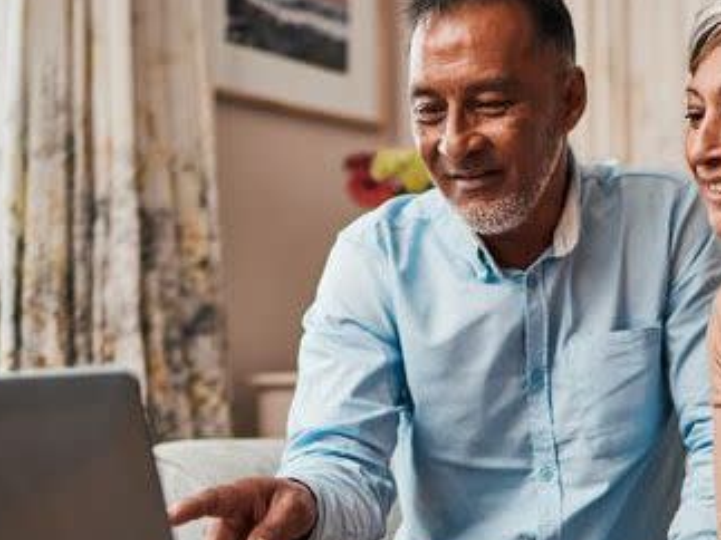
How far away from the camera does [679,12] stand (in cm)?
384

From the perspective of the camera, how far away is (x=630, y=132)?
12.7ft

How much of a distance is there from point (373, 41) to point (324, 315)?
2419 mm

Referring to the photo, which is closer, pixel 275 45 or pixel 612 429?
pixel 612 429

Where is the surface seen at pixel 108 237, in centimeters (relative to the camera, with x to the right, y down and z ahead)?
(-51, -6, 332)

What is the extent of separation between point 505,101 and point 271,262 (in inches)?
85.8

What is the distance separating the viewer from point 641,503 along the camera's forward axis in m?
1.86

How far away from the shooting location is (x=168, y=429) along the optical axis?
3.41 metres

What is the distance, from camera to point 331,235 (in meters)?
4.12

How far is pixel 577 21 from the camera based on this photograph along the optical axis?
12.8 ft

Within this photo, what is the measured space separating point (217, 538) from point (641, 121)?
259cm

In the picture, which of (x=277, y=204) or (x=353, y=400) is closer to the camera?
(x=353, y=400)

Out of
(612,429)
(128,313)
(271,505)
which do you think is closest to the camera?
(271,505)

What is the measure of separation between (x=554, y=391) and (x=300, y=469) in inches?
12.5

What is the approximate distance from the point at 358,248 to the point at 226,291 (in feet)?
6.33

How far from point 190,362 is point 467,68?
1.75 m

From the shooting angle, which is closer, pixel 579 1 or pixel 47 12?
pixel 47 12

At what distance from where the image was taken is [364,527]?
1.71 m

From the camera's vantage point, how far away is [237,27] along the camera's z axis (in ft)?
12.7

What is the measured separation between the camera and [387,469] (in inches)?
72.3

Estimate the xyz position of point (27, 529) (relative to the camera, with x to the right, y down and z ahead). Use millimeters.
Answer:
(-209, 165, 1024)

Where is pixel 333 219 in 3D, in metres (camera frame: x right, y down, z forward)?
(-0.07, -0.13, 4.12)

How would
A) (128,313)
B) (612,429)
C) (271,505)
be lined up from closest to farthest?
1. (271,505)
2. (612,429)
3. (128,313)
